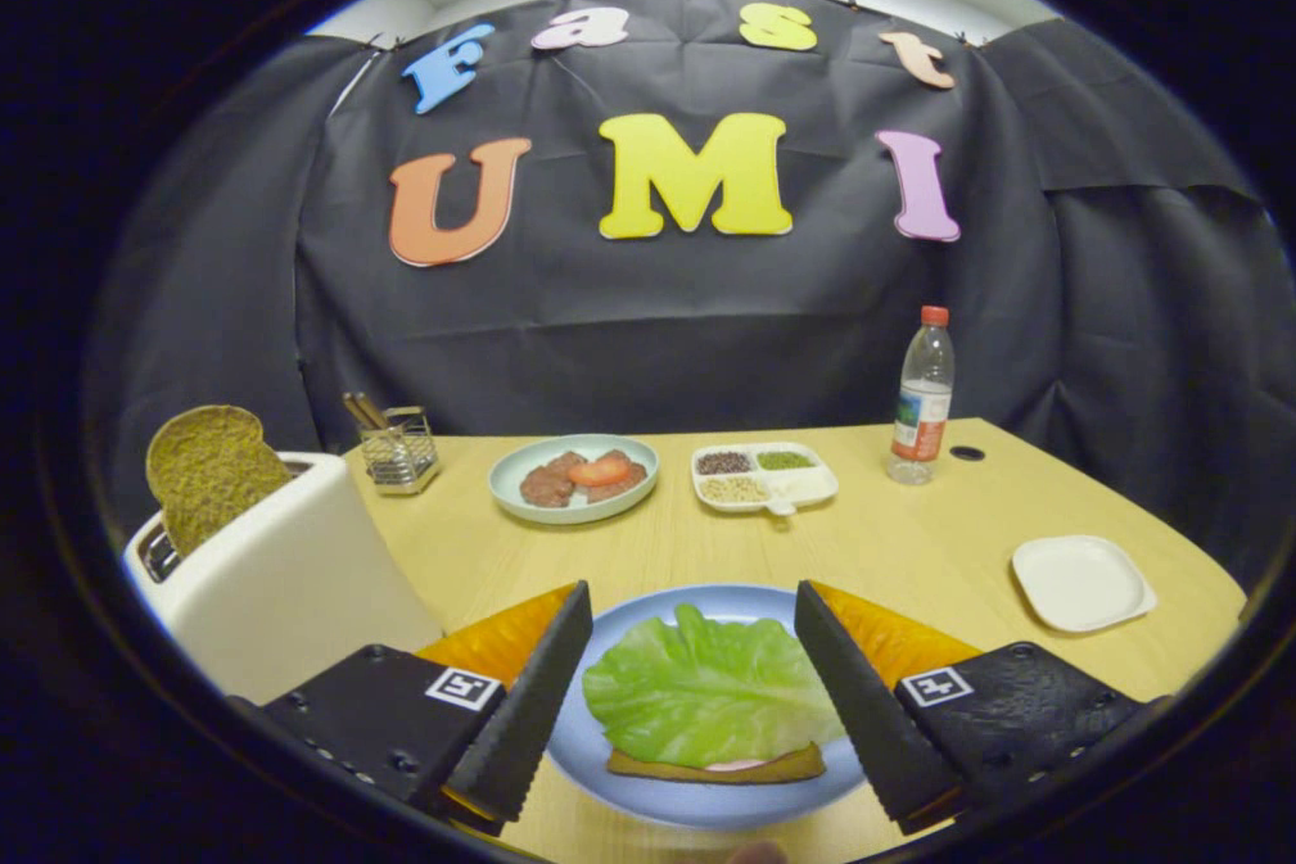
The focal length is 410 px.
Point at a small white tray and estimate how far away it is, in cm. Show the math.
Pixel: (800, 487)
Edge pixels: (692, 478), (836, 478)
Apparent size = 836 - 692 = 144 px
Real size ≈ 16.4 cm
Distance = focal length * real size / apparent size = 410 * 16.4 / 144 = 46.7 cm
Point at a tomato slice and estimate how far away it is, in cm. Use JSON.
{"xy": [595, 474], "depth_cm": 45.7}
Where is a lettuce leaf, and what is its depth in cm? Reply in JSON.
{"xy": [703, 688], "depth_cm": 16.7}
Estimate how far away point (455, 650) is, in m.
0.078
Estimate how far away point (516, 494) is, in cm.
43.0
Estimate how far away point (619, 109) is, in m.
0.589
